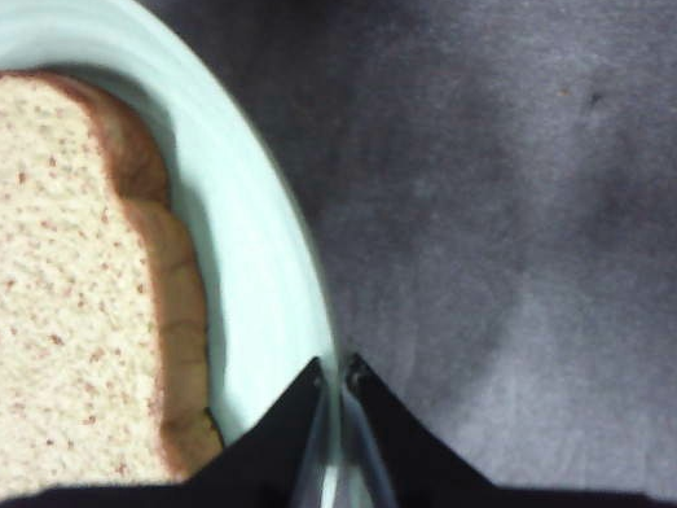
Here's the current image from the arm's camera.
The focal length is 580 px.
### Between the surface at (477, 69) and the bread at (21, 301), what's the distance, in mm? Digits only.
157

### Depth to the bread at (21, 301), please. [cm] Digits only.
18.0

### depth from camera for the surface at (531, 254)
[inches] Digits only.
6.8

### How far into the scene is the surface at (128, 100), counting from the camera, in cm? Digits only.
17.3

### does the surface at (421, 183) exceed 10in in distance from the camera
No.

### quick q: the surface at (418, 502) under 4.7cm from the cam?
No.

